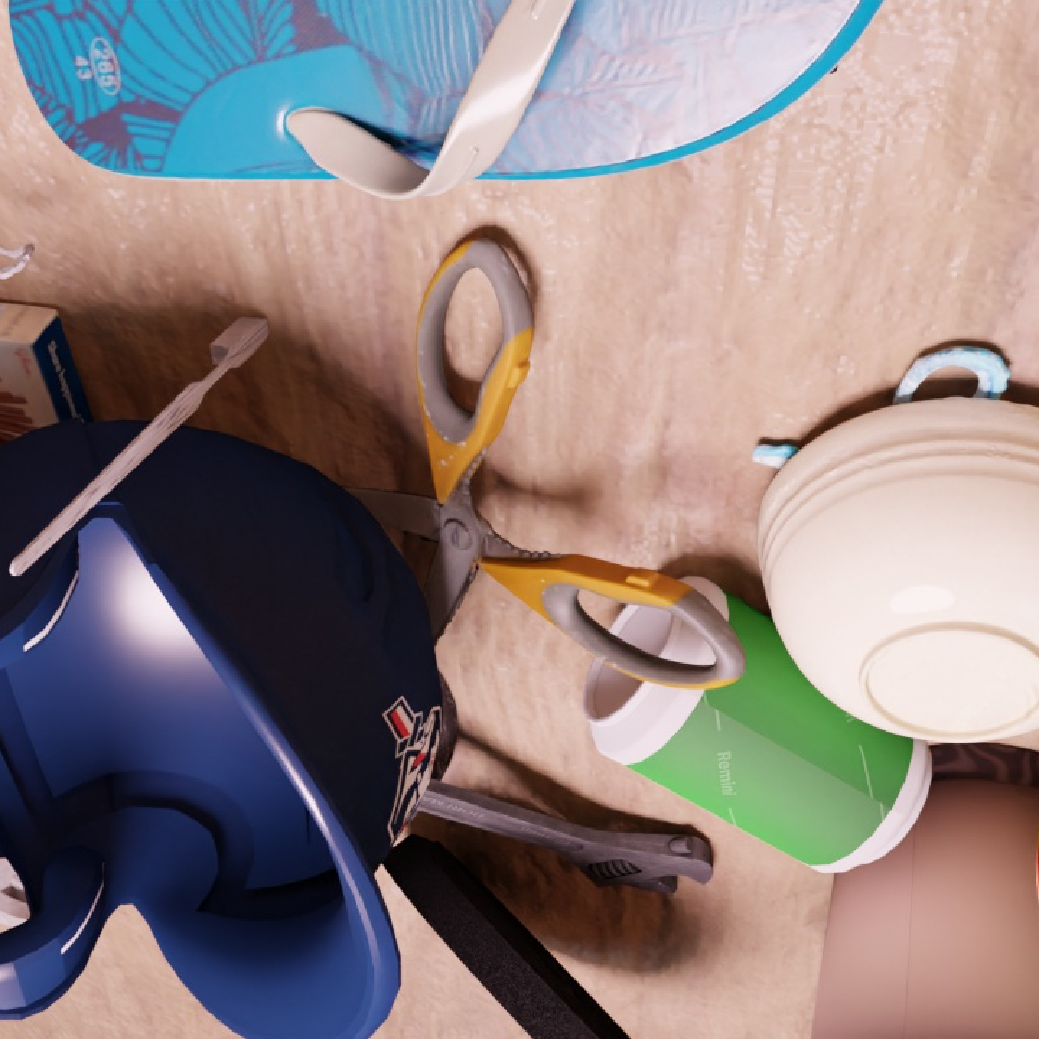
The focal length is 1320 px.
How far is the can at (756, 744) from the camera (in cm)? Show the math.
Opposite edges: (609, 630), (925, 801)
True size ≈ 15.8 cm
Size in pixels = √((925 − 609)² + (801 − 630)²) = 359 px
Distance from the camera = focal length × true size ÷ size in pixels = 1320 × 15.8 ÷ 359 = 58.1 cm
